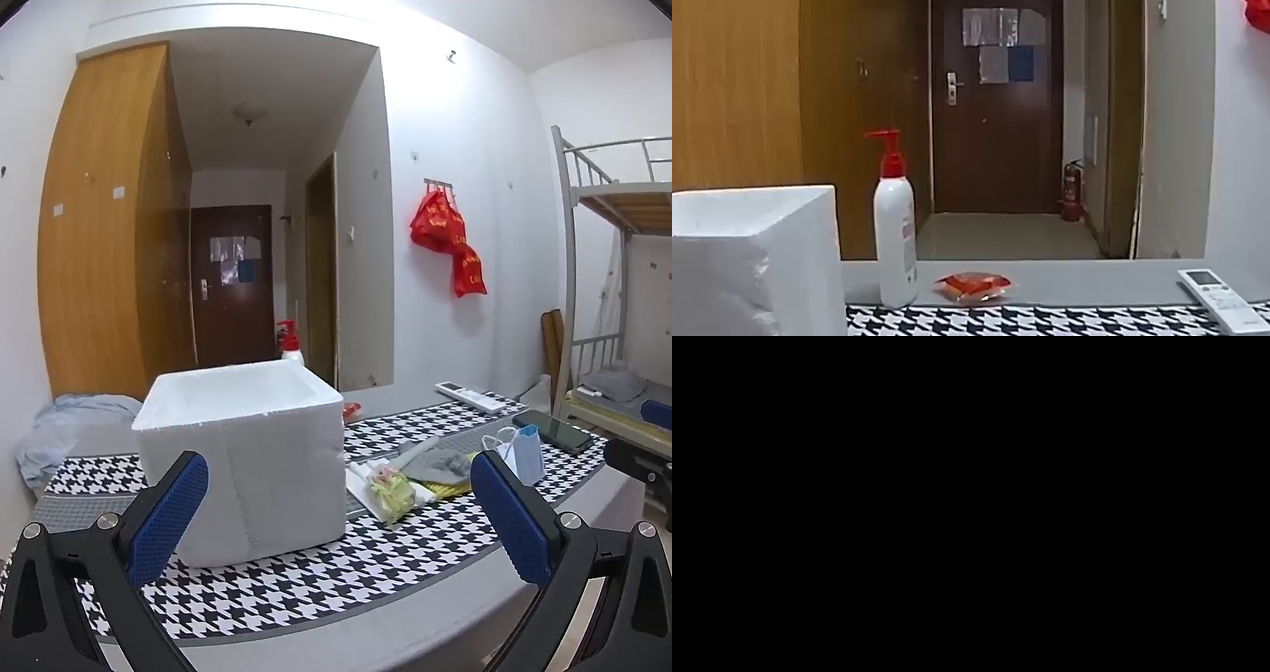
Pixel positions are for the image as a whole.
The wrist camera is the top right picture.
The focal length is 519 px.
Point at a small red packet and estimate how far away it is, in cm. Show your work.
Pixel: (973, 285)
Edge pixels: (937, 289), (1008, 289)
Span in pixels = 1008 − 937 = 71 px
Real span ≈ 8.6 cm
Distance from the camera = focal length × real span / span in pixels = 519 × 8.6 / 71 = 62.9 cm
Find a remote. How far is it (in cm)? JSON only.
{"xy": [1225, 302], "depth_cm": 53.4}
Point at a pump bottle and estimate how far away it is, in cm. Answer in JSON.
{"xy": [896, 234], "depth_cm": 56.2}
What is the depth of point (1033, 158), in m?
4.065
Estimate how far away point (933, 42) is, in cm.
385.4
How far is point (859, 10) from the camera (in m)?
2.071
